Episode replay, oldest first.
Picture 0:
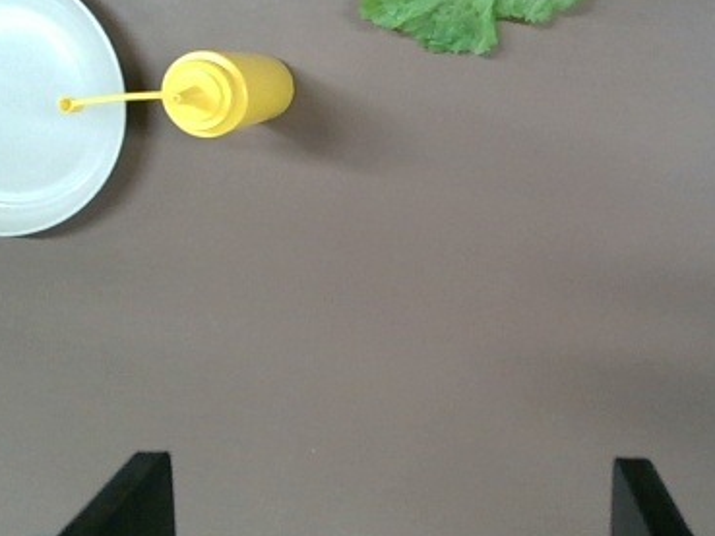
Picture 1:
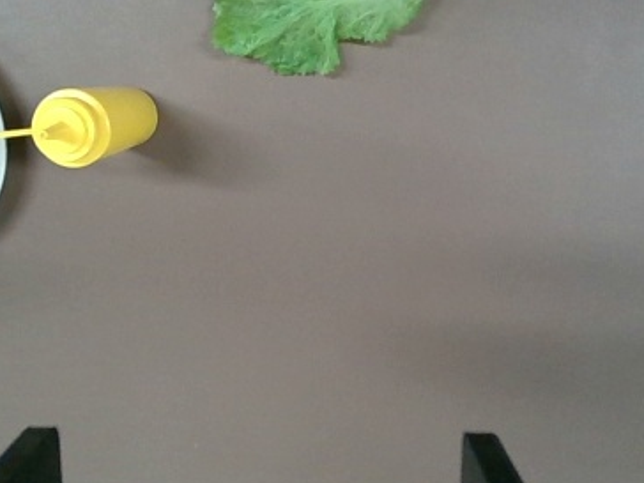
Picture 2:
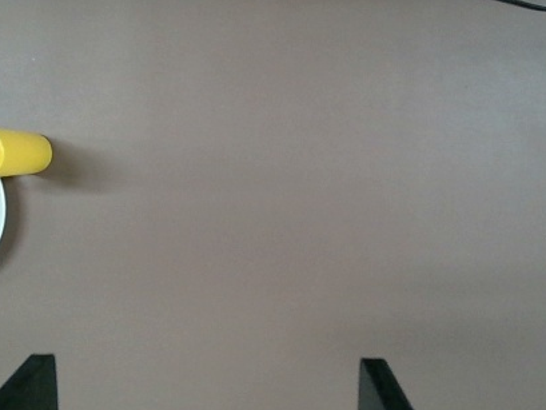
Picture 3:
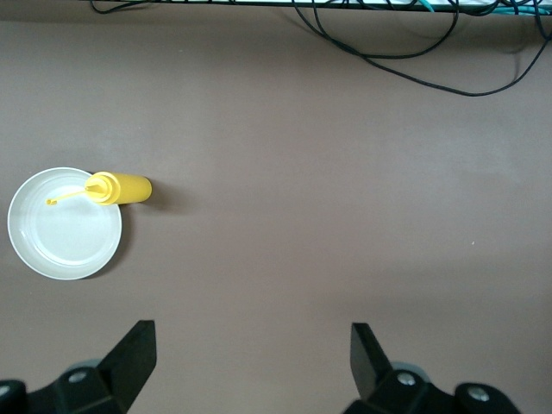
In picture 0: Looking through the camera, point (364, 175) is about 56.1 centimetres away.
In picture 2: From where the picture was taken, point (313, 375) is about 63.7 centimetres away.
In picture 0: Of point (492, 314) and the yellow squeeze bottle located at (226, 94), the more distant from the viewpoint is point (492, 314).
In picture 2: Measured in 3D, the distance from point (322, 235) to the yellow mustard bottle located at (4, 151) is 35.6 centimetres.
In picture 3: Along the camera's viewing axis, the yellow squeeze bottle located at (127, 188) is 49.3 centimetres out.
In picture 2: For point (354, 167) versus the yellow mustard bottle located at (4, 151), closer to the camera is the yellow mustard bottle located at (4, 151).
